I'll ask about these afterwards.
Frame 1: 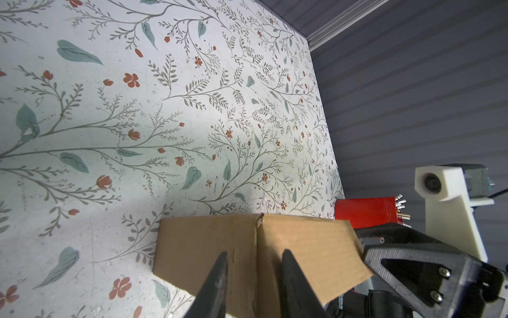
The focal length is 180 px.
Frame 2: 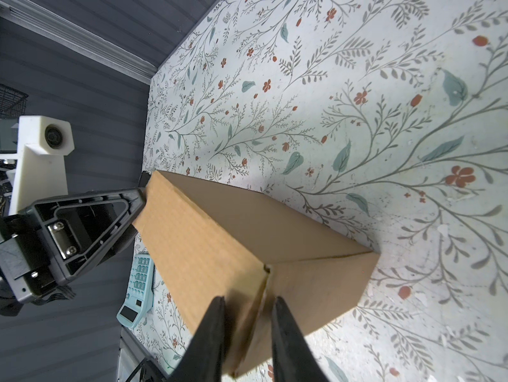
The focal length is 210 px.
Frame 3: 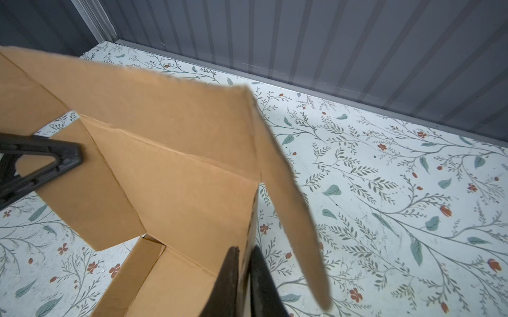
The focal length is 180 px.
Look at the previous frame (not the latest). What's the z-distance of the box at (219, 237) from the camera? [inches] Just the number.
4.3
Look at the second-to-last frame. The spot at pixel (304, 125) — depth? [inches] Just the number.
10.4
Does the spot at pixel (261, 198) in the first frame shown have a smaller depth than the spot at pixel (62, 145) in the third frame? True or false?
false
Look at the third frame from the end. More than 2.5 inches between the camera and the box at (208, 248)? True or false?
true
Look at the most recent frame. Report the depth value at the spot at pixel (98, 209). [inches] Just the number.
6.2
